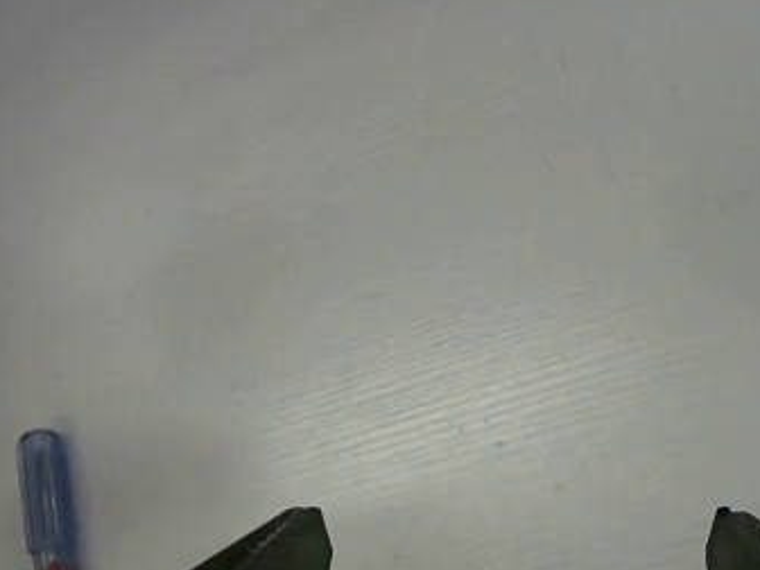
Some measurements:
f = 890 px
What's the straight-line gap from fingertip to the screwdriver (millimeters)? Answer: 342
